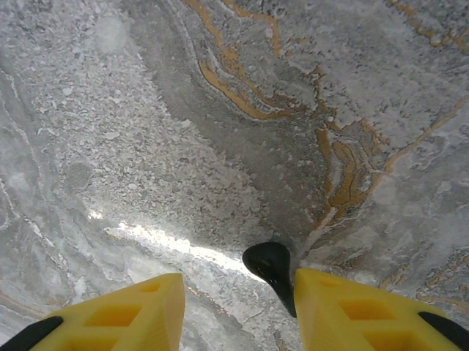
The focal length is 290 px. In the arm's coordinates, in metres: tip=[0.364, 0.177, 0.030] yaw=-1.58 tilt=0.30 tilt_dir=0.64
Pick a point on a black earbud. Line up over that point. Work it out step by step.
Black earbud: pixel (266, 259)
Going straight down, the gripper lands at: (244, 266)
Offset right in the picture ≈ 0.008 m
Offset up in the picture ≈ 0.005 m
Picture right, in the arm's axes = (cos(yaw), sin(yaw)) = (cos(-1.58), sin(-1.58)) = (-0.009, -1.000)
Picture up, in the arm's axes = (-sin(yaw), cos(yaw)) = (1.000, -0.009)
Move = offset right × picture right + offset up × picture up = 0.008 × (-0.009, -1.000) + 0.005 × (1.000, -0.009) = (0.005, -0.008) m
New position = tip + move = (0.364, 0.177) + (0.005, -0.008) = (0.369, 0.169) m
Length of the move = √(0.005² + (-0.008)²) = 0.009 m
Already lined up (within 0.02 m)? 0.009 < 0.02, so yes
